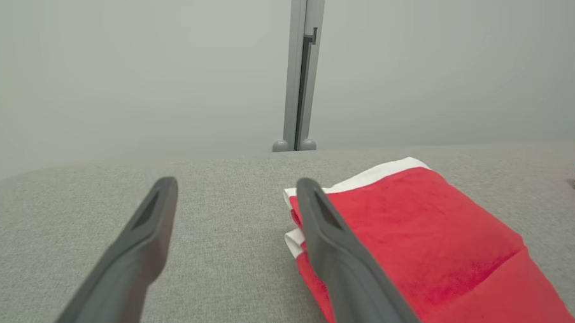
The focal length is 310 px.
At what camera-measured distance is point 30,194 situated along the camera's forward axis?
35.7cm

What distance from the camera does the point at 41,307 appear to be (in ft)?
0.704

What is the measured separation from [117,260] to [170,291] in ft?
0.645

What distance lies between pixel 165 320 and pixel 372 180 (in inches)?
7.68

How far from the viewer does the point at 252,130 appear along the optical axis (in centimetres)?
78.7

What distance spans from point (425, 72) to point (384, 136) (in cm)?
17.8

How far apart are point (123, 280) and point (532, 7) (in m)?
0.964

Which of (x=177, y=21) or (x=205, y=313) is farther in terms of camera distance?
(x=177, y=21)

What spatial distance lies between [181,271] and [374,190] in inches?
6.85

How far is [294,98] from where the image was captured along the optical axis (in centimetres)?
76.7

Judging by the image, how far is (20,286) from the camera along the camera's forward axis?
0.752 feet

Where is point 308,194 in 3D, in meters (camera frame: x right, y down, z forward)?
(0.006, 0.010, 0.096)

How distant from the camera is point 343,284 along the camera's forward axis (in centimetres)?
7.3

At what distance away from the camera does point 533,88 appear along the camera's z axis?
845 mm

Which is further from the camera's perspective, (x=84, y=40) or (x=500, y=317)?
(x=84, y=40)

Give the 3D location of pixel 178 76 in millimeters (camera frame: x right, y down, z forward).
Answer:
(-248, -197, 690)

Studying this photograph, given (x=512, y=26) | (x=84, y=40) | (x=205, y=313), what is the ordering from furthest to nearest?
(x=512, y=26) → (x=84, y=40) → (x=205, y=313)

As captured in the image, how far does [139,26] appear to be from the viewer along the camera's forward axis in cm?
62.5

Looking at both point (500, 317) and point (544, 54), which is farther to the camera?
point (544, 54)

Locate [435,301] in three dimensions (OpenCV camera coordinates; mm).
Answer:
(87, 83, 195)

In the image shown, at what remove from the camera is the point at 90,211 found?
1.056 ft

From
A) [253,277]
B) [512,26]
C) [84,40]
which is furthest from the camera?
[512,26]
